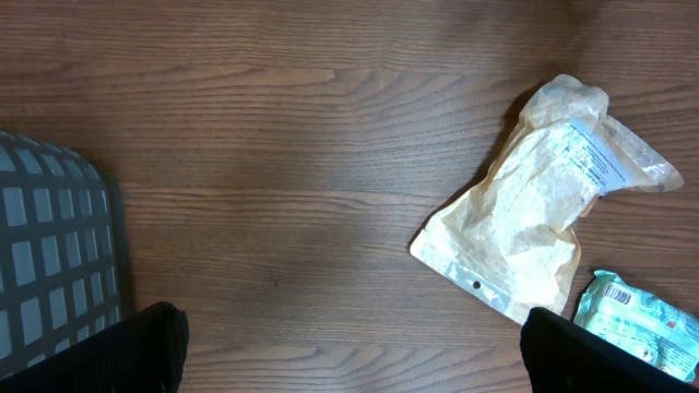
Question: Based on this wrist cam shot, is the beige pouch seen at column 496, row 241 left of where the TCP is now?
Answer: No.

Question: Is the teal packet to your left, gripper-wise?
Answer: No.

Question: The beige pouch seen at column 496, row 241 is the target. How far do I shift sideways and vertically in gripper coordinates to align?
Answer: Right: 5.4 inches and down: 4.4 inches.

